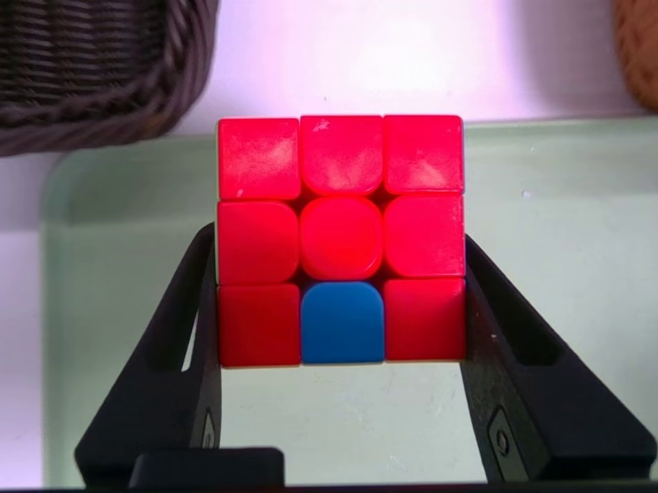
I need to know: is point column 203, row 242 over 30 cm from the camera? no
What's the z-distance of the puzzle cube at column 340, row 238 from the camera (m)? Approximately 0.106 m.
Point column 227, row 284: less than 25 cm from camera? yes
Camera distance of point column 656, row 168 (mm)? 273 mm.
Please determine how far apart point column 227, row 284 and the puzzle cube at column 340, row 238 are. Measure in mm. roughly 29 mm
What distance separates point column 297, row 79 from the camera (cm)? 25.6 cm from the camera.
